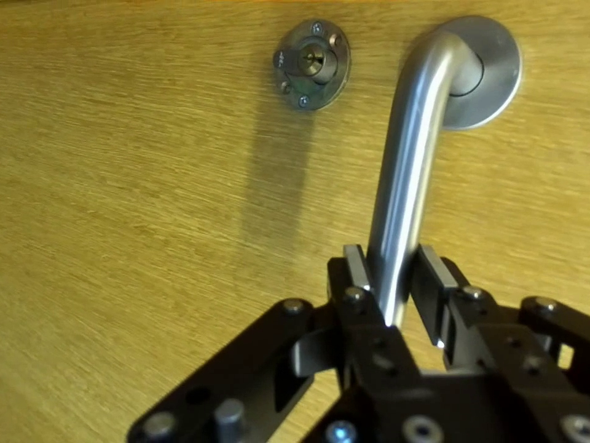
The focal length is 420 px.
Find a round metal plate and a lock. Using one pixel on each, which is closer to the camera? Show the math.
Round metal plate: at (474, 108), depth ≈ 18.9 cm
Lock: at (313, 51), depth ≈ 21.4 cm
Depths: 18.9 < 21.4
Closer: round metal plate
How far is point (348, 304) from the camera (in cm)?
12.1
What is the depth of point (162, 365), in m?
0.323
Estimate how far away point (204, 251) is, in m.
0.290
